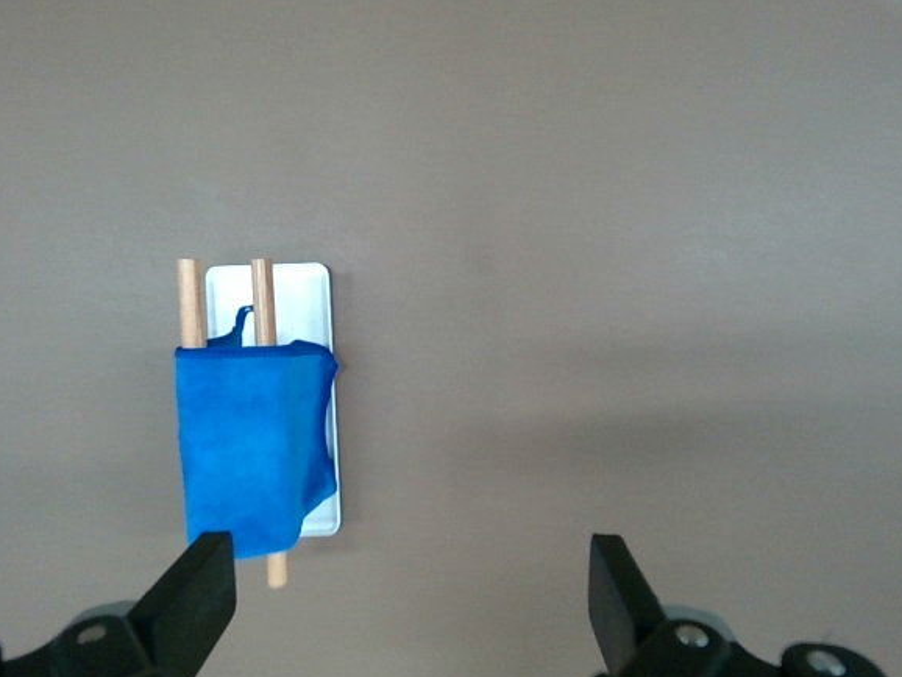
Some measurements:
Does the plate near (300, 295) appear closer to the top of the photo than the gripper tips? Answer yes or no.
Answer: Yes.
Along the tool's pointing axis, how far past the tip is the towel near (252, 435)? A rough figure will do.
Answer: 0.26 metres or so.
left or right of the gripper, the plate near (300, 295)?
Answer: Left, that's it.
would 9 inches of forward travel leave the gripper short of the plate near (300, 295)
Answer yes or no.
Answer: yes
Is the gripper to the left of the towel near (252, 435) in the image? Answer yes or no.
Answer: no
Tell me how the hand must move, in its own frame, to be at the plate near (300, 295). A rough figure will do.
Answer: You'd move 0.12 metres to the left, 0.07 metres up and 0.36 metres forward.
